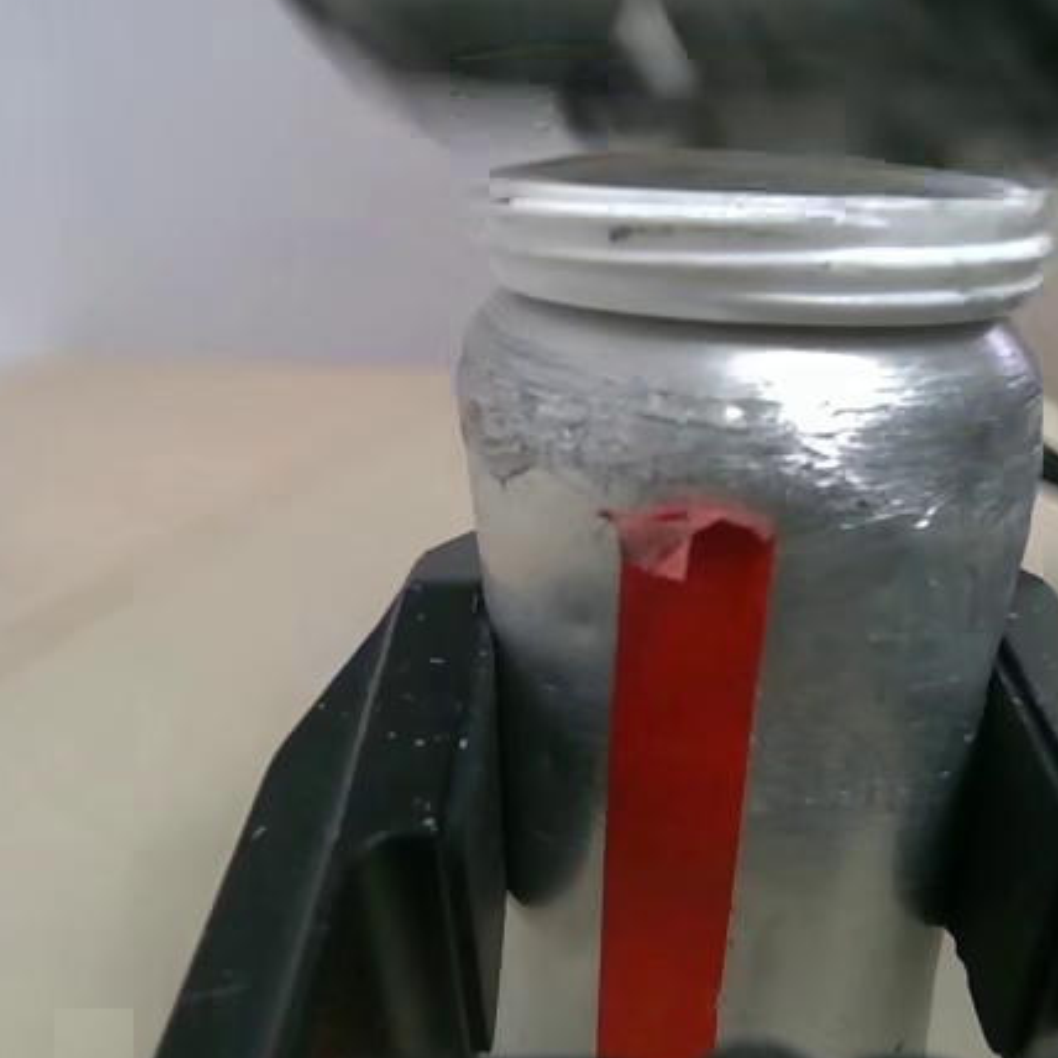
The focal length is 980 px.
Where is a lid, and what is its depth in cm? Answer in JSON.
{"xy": [693, 236], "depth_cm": 5.6}
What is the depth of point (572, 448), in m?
0.061
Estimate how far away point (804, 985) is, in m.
0.073
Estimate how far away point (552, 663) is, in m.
0.068
